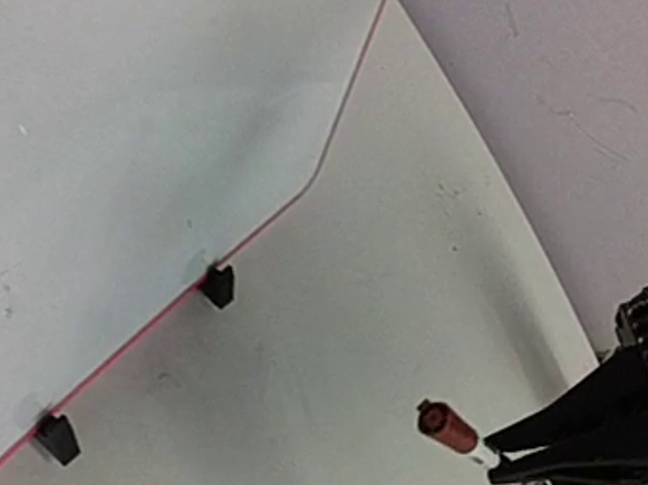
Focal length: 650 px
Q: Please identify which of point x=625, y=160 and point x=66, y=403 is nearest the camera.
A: point x=66, y=403
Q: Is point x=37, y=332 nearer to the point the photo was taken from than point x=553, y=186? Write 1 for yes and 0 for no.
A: 1
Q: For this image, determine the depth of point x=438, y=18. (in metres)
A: ~0.86 m
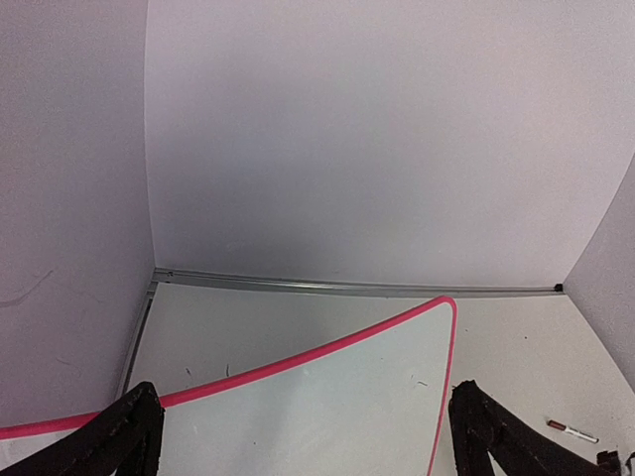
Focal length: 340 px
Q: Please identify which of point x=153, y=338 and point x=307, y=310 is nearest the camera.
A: point x=153, y=338
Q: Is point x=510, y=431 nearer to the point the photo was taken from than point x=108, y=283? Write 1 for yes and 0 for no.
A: 1
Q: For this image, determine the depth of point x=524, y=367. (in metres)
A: ~0.57 m
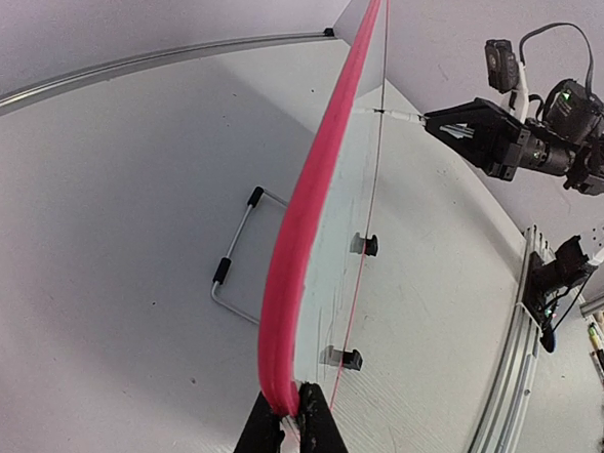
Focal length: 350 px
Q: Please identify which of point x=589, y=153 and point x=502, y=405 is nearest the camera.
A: point x=589, y=153
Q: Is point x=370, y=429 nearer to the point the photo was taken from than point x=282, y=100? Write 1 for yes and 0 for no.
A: 1
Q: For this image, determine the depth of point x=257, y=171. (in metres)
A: ~0.44 m
